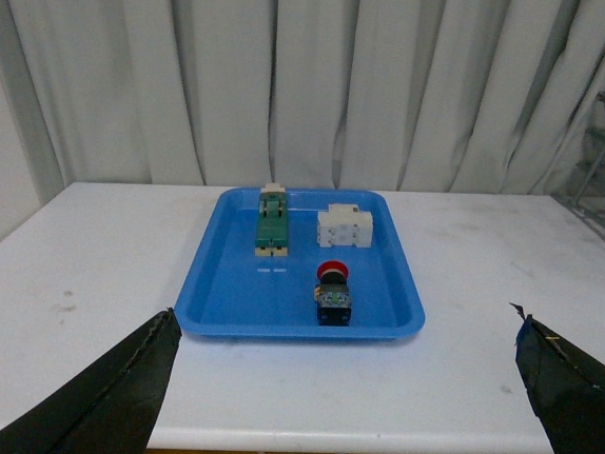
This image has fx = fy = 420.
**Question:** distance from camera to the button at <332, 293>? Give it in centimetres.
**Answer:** The depth is 44.9 centimetres.

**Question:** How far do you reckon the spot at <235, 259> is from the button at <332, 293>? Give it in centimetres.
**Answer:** I'd say 17.1 centimetres.

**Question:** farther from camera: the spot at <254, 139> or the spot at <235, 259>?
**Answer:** The spot at <254, 139>, I'd say.

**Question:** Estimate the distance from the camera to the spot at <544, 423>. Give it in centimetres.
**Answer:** Looks like 9.0 centimetres.

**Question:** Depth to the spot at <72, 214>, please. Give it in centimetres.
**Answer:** Approximately 66.7 centimetres.

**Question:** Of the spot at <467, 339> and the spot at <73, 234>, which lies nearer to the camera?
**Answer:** The spot at <467, 339>.

